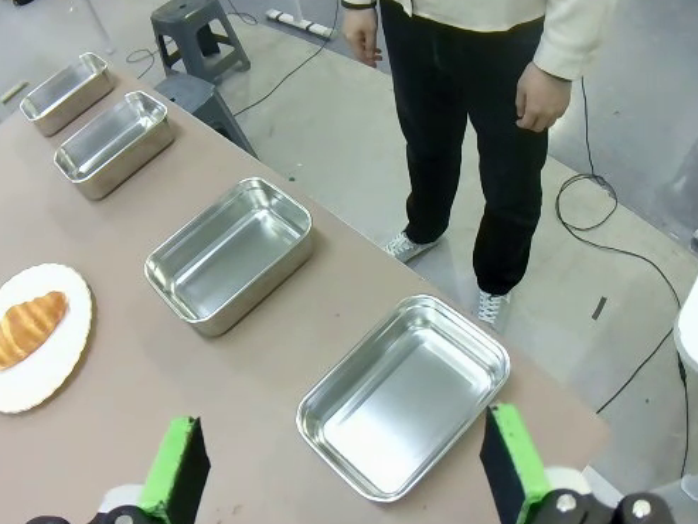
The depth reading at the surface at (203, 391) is 528 millimetres.
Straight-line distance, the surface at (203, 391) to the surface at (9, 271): 411 millimetres.
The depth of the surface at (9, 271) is 669 millimetres.
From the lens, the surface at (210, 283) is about 603 millimetres away.
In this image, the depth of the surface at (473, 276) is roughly 1568 millimetres.
